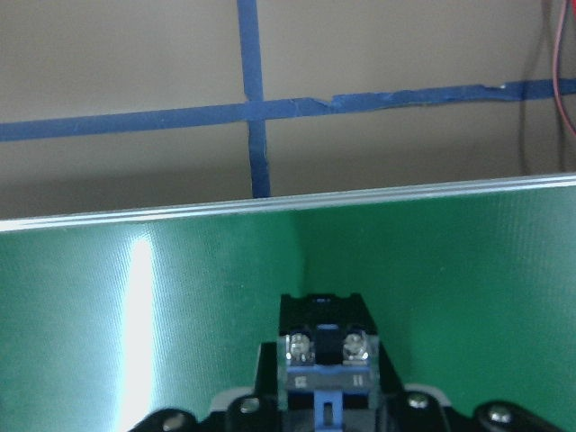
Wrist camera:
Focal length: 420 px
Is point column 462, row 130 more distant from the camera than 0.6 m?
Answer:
No
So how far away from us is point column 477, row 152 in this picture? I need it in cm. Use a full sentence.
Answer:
The camera sees point column 477, row 152 at a depth of 22.7 cm.
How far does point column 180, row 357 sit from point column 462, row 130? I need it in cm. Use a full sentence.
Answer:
The Euclidean distance from point column 462, row 130 to point column 180, row 357 measures 18.2 cm.
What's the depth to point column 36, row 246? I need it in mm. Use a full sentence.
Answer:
From the lens, point column 36, row 246 is about 173 mm away.
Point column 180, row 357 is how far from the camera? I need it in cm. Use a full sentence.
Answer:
Measured from the camera, point column 180, row 357 is 18.2 cm away.
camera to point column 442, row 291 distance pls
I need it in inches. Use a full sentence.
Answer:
Looking through the camera, point column 442, row 291 is about 6.7 in away.
